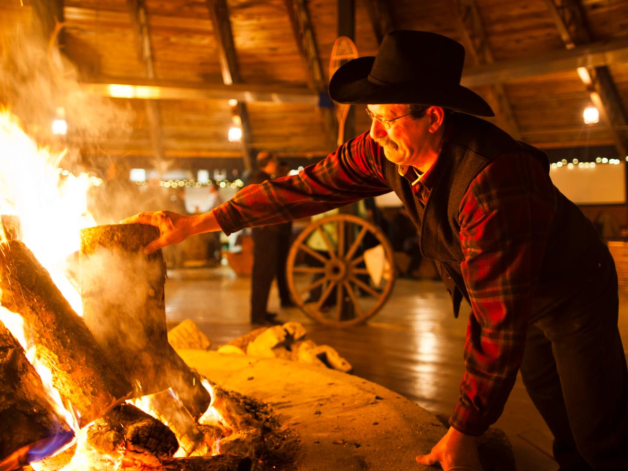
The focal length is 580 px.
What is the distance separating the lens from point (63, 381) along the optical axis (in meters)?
1.44

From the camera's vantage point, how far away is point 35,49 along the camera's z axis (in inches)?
242

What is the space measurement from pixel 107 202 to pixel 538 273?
698cm

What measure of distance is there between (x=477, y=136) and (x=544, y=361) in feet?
2.56

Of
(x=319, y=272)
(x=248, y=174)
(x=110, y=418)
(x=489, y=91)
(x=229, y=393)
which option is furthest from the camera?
(x=489, y=91)

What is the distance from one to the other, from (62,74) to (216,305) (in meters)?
3.80

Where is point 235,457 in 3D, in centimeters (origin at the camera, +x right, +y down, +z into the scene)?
(-19, 54, 142)

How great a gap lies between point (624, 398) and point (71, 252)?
162cm

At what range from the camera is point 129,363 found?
1.62 meters

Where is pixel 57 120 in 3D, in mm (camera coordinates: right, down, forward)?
(-3448, -1551, 7872)

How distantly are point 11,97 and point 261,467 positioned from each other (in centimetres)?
623

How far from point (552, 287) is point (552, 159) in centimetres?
829

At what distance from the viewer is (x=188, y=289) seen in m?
6.52

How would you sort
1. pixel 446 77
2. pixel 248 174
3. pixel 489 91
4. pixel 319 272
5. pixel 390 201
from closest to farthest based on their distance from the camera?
pixel 446 77 → pixel 319 272 → pixel 248 174 → pixel 489 91 → pixel 390 201

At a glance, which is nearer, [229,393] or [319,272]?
[229,393]

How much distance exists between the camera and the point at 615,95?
789 cm

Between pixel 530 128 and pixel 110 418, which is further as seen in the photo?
pixel 530 128

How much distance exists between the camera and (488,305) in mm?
1162

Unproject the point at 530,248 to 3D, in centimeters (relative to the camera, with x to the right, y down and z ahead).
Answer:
(43, 3, 114)

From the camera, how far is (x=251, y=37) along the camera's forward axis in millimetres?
7701

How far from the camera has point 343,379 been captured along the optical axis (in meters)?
2.36

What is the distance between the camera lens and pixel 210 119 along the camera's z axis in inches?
370

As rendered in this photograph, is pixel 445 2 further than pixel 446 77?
Yes
